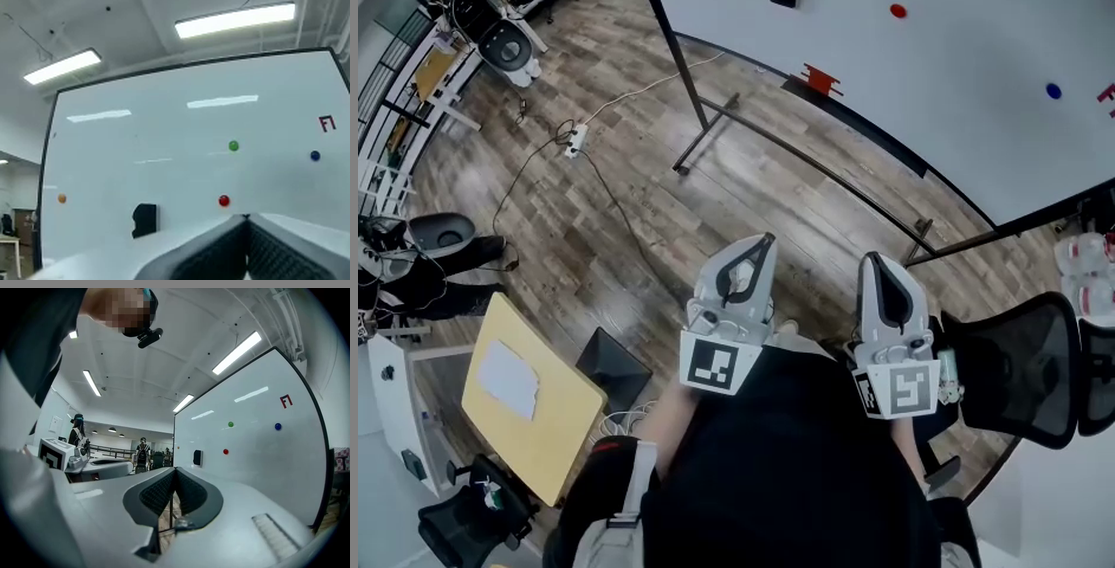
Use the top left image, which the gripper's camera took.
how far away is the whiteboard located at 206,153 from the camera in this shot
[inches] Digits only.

24.0

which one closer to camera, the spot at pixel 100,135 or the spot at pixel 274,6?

spot at pixel 100,135

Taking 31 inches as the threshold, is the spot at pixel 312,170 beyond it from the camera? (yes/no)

no

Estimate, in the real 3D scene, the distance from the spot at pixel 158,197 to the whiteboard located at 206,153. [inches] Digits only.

7.5

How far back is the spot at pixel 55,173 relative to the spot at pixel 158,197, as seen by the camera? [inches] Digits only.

5.4

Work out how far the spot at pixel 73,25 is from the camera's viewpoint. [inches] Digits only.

105.7

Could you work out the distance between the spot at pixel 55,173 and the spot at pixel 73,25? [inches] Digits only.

110.8

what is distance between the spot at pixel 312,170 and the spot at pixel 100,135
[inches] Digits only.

27.9

